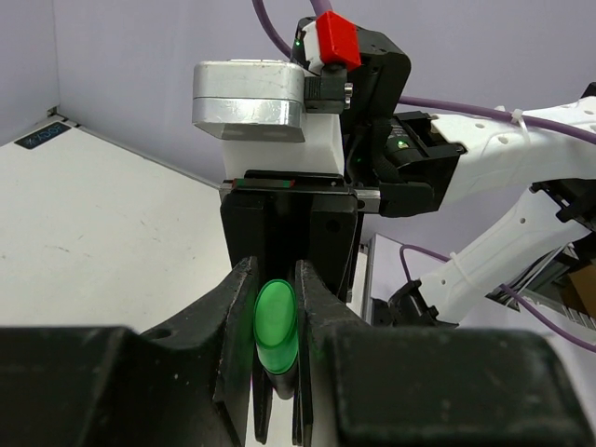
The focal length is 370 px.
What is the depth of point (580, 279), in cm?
206.2
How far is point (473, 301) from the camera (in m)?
0.465
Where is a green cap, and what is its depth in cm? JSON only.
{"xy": [276, 331], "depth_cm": 12.3}
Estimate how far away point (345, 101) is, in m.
0.143
